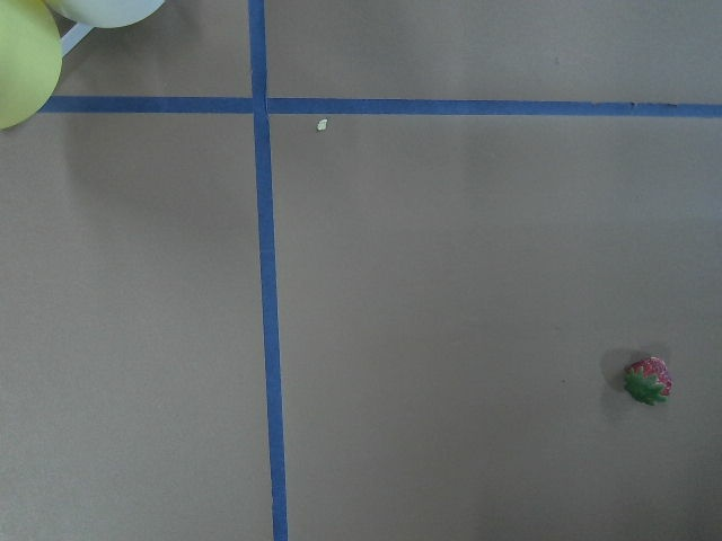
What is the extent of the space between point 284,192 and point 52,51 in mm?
147

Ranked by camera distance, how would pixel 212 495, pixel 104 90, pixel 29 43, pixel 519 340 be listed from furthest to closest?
pixel 519 340, pixel 212 495, pixel 104 90, pixel 29 43

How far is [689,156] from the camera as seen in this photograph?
39.0 cm

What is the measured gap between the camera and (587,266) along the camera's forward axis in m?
0.38

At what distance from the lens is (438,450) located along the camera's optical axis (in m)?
0.38

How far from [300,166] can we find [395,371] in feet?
0.51

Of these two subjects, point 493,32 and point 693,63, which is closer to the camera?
point 493,32

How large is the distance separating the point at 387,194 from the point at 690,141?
23.5 cm

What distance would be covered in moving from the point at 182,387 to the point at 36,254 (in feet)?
0.40

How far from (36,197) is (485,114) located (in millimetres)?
292

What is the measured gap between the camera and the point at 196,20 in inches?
12.71

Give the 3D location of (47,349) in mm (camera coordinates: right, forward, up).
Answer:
(-195, 325, -48)

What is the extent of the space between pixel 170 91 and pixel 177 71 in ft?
0.04

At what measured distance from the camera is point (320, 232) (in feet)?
1.14

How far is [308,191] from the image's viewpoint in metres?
0.34

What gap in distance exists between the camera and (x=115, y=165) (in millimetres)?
322

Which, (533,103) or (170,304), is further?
(533,103)

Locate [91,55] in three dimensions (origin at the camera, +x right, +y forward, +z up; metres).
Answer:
(-0.162, 0.314, 0.131)

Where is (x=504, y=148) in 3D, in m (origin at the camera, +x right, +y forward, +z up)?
(0.099, 0.365, 0.087)

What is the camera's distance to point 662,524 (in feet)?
1.37

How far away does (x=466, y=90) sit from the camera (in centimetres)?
35.6

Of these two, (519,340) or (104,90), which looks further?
(519,340)

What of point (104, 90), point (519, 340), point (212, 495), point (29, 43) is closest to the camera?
point (29, 43)
